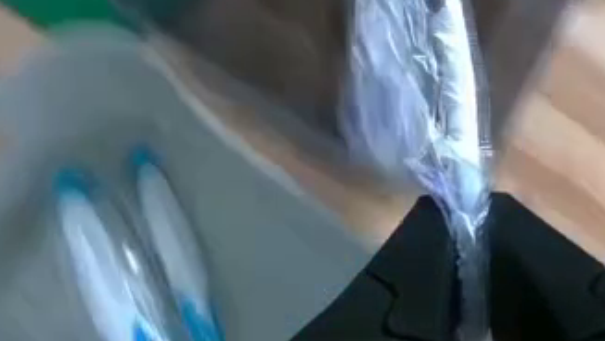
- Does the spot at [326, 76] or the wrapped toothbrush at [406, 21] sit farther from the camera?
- Looks like the spot at [326, 76].
